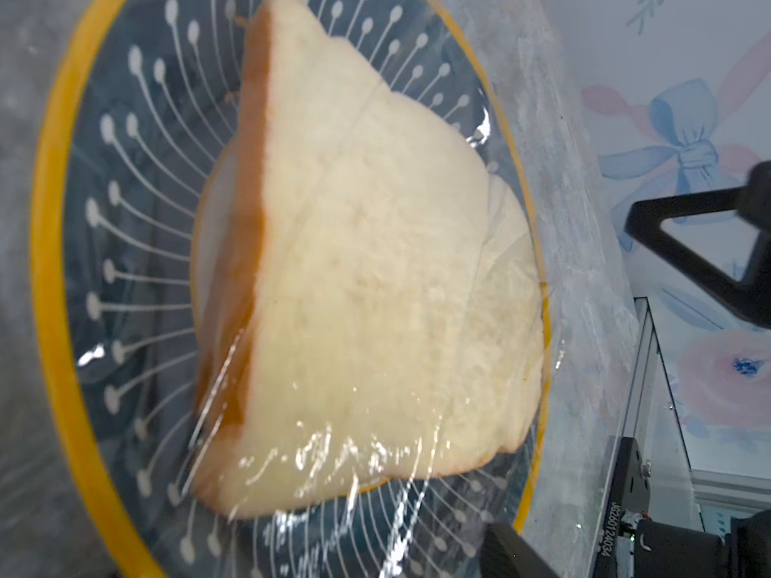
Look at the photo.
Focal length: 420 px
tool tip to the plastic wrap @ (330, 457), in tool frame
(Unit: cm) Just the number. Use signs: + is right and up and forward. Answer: [-0.1, 1.9, 0.4]
